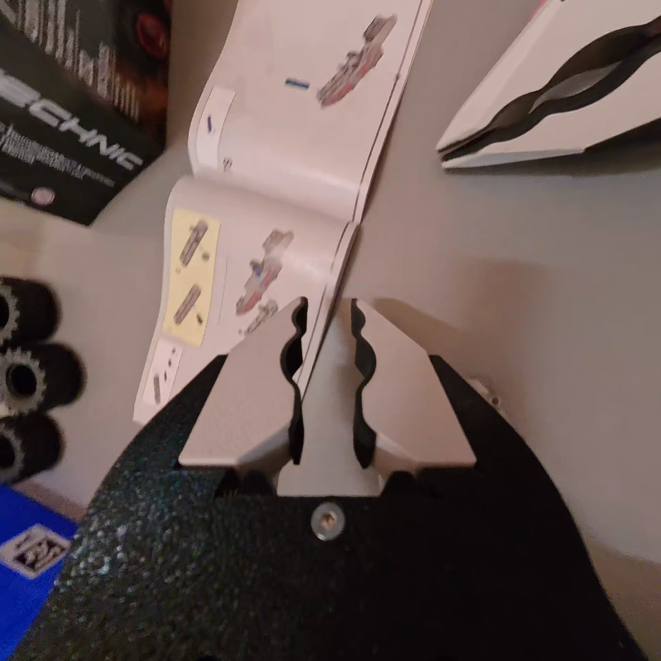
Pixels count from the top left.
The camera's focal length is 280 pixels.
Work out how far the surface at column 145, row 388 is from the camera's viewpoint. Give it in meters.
0.220

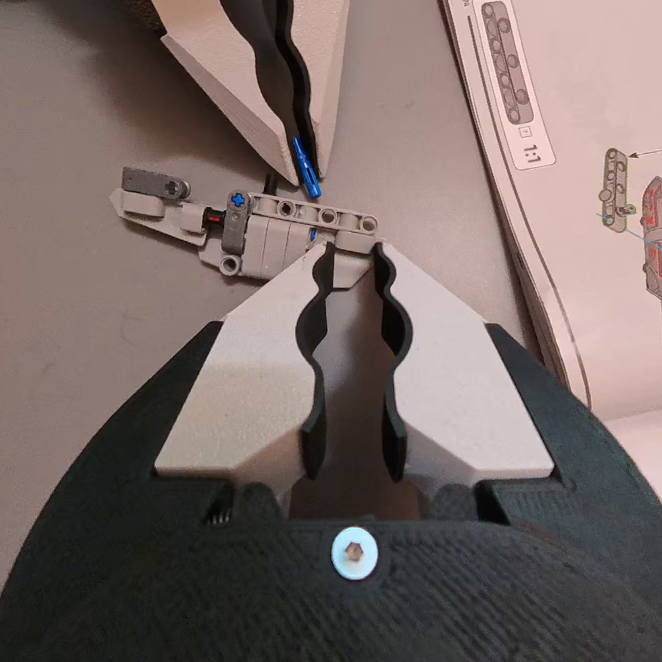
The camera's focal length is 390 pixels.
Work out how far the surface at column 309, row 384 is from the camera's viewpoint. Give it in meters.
0.080

